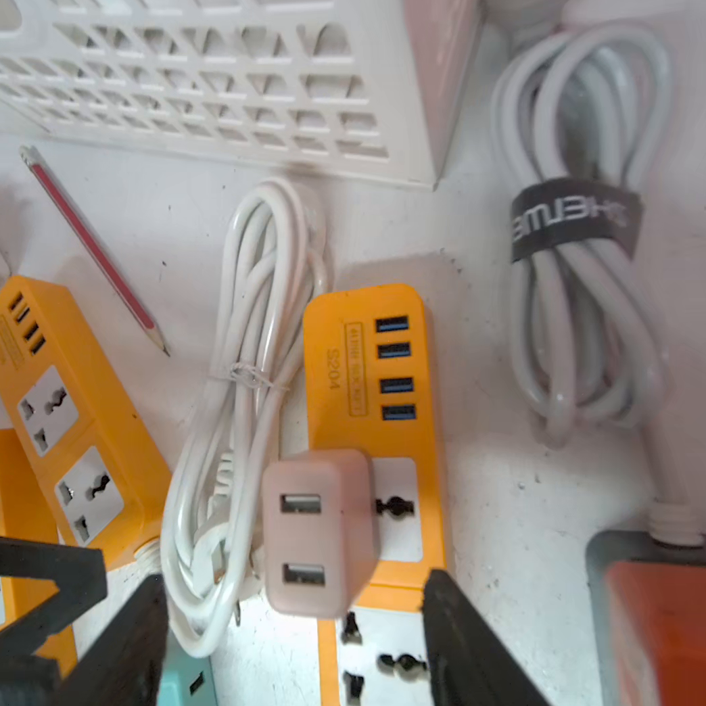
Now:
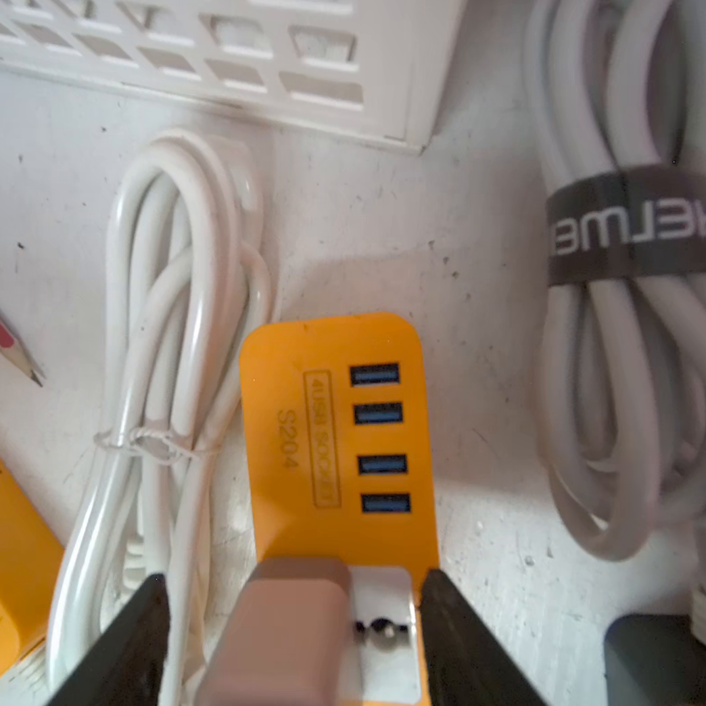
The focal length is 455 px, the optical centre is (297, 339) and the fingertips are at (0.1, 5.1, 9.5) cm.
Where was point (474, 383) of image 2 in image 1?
[475, 347]
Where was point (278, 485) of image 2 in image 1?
[326, 402]
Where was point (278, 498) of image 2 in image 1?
[324, 410]
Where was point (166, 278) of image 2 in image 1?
[259, 267]
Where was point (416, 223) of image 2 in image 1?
[430, 236]
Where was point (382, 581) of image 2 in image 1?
[395, 469]
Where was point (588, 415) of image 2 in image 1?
[532, 342]
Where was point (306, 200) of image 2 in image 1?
[354, 224]
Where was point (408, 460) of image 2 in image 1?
[414, 382]
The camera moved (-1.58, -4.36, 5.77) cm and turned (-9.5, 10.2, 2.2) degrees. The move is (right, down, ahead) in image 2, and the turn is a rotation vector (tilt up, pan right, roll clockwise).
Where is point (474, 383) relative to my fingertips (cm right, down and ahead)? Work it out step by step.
Match in image 1: (475, 347)
Lens distortion: small
Without the rotation = (475, 347) rotated by (9.5, -10.2, -2.2) degrees = (387, 267)
Disparity in y = 267 - 383 = -116 px
Pixels from centre = 267 - 339 = -72 px
Depth = (focal length · move down - pixels from centre · move ahead) / disparity = (455 · (-4.36) - (-72) · 5.77) / (-116) = (-1983.8 - (-415.44)) / (-116) = -1568.36 / (-116) = 13.5 cm
Right of the camera = (x - centre x) · depth / focal length = (474 - 297) · 13.5 / 455 = 5.3 cm
Down from the camera = (y - centre y) · depth / focal length = (383 - 339) · 13.5 / 455 = 1.3 cm
Offset = (right, down, depth) - fingertips = (5.3, 1.3, 13.5) - (0.1, 5.1, 9.5) = (5.2, -3.8, 4.0) cm
Between the fingers? no
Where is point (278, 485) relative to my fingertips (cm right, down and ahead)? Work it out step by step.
Match in image 1: (326, 402)
Lens distortion: small
Without the rotation = (326, 402) rotated by (9.5, -10.2, -2.2) degrees = (246, 326)
Disparity in y = 326 - 485 = -159 px
Pixels from centre = 326 - 339 = -13 px
Depth = (focal length · move down - pixels from centre · move ahead) / disparity = (455 · (-4.36) - (-13) · 5.77) / (-159) = (-1983.8 - (-75.01)) / (-159) = -1908.79 / (-159) = 12.0 cm
Right of the camera ≈ -0.5 cm
Down from the camera ≈ 3.6 cm
Offset = (right, down, depth) - fingertips = (-0.5, 3.6, 12.0) - (0.1, 5.1, 9.5) = (-0.6, -1.5, 2.5) cm
Between the fingers? no
